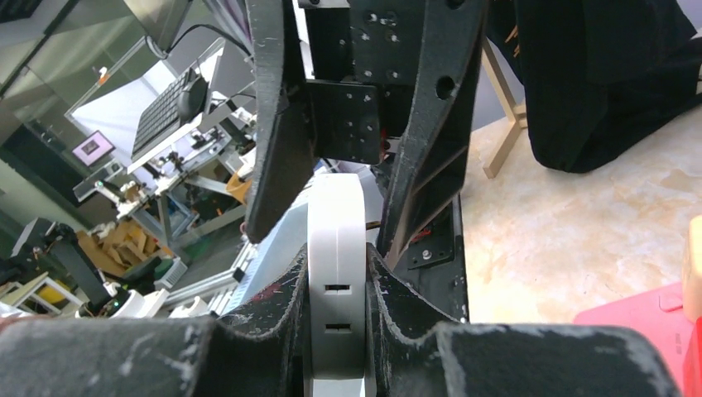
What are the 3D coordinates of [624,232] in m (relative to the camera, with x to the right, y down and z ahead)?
(0.288, 0.034, 0.373)

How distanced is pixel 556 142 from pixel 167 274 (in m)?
3.705

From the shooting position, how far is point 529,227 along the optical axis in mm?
455

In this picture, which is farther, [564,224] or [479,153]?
[479,153]

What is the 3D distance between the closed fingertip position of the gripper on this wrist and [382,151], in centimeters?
7.9

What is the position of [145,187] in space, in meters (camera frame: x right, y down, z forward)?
(-1.753, -0.116, 3.024)

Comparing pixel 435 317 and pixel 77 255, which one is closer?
pixel 435 317

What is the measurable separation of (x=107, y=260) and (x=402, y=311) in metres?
4.902

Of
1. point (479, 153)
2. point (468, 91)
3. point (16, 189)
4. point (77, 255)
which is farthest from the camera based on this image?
point (16, 189)

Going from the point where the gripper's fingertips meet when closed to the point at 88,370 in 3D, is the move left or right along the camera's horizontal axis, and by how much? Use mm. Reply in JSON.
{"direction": "left", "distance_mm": 20}

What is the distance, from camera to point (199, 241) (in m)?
3.726

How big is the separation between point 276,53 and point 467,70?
0.086 meters

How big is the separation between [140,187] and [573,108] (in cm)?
334.5

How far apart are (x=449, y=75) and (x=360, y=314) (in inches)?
3.77

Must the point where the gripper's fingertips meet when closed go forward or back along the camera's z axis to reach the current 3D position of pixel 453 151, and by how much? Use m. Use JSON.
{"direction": "forward", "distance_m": 0.023}

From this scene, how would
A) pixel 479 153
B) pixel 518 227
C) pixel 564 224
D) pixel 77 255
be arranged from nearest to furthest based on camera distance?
1. pixel 564 224
2. pixel 518 227
3. pixel 479 153
4. pixel 77 255

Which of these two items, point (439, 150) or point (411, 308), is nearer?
point (411, 308)

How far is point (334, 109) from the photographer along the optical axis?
0.198 m

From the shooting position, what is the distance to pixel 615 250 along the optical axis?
1.197 ft

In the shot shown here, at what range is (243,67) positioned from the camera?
2.505 feet

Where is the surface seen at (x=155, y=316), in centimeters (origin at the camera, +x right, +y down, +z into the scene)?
(-49.9, 29.4, 90.2)

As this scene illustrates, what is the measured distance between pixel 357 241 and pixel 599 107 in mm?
423

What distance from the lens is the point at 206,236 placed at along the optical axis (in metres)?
3.681

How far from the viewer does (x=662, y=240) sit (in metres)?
0.345

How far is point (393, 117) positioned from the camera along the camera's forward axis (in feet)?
0.645

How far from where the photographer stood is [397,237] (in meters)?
0.148

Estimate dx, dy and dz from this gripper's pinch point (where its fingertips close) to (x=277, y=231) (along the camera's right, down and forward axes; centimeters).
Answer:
(-18.0, 5.8, 75.0)
